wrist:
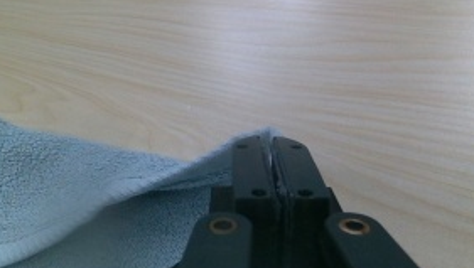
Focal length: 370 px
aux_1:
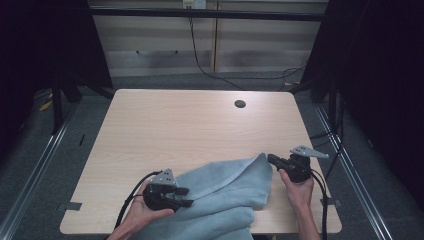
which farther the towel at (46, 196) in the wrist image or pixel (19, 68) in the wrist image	Pixel (19, 68) in the wrist image
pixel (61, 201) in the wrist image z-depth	0.192 meters
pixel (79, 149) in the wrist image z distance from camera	0.208 meters
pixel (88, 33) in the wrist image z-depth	0.344 meters
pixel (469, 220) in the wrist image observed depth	0.153 meters
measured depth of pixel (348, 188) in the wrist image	0.175 meters
